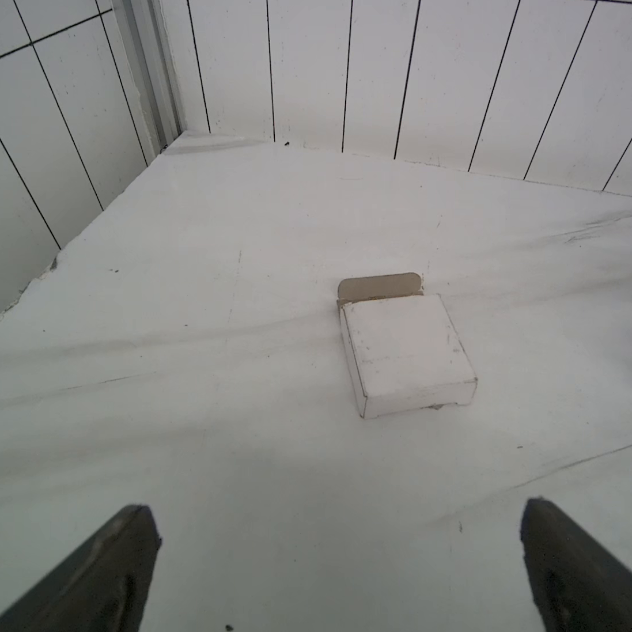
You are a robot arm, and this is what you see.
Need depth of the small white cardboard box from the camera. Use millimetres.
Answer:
199
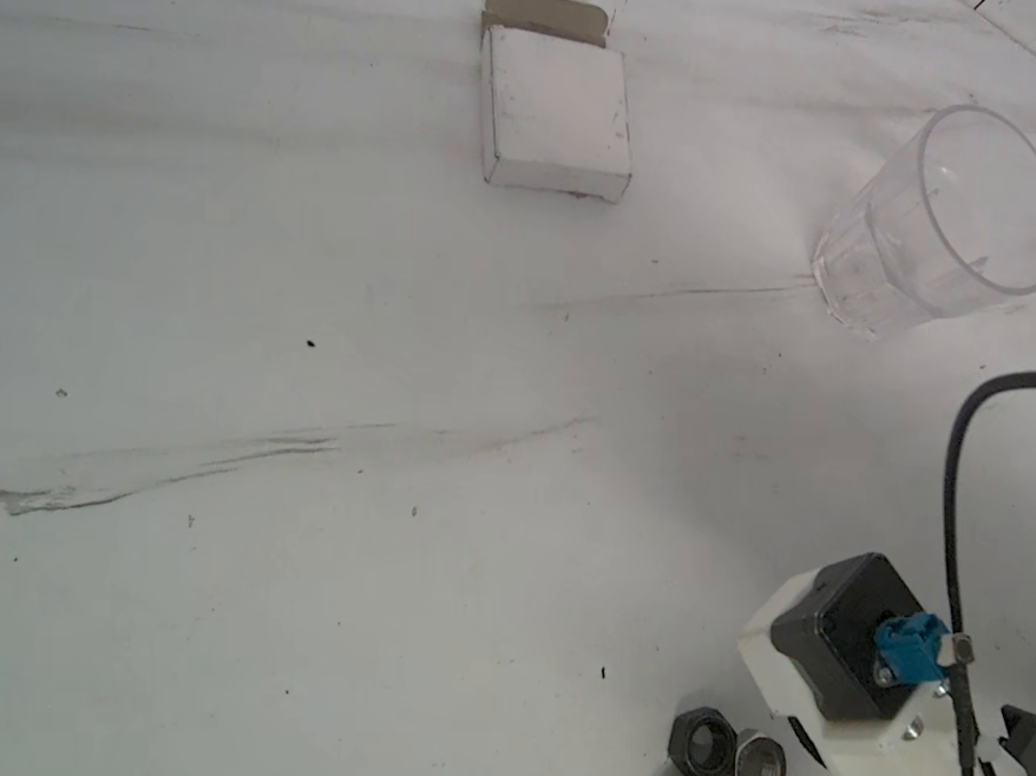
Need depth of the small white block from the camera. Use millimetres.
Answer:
345
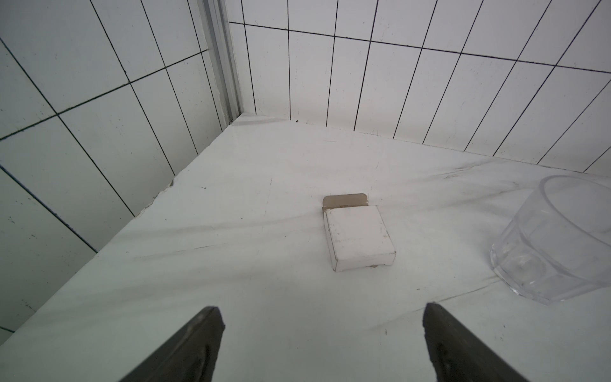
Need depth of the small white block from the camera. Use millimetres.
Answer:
209
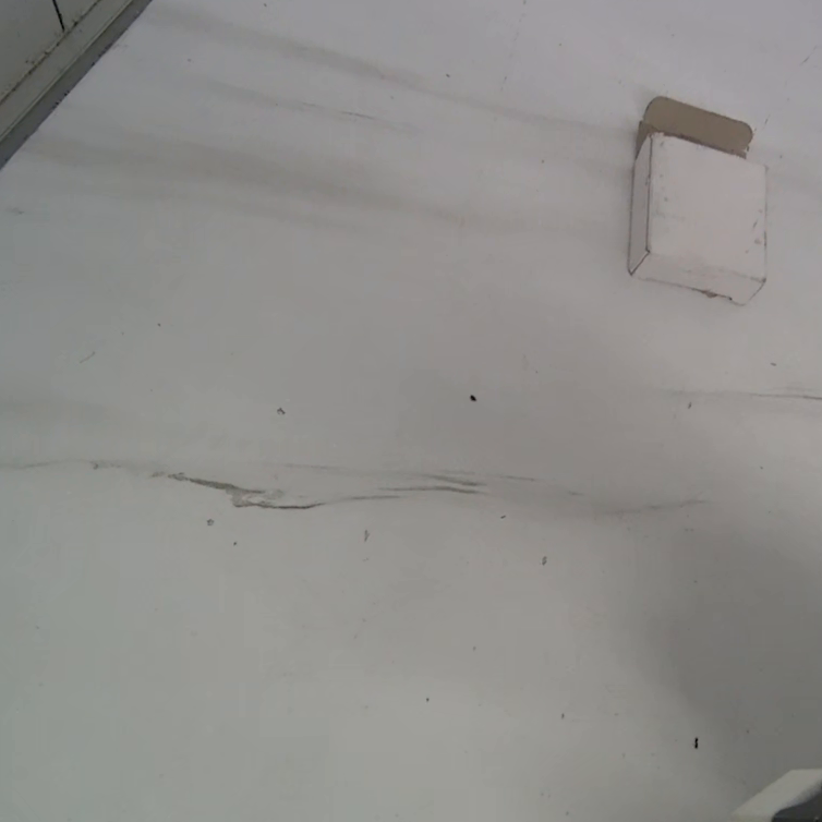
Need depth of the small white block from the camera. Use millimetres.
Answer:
340
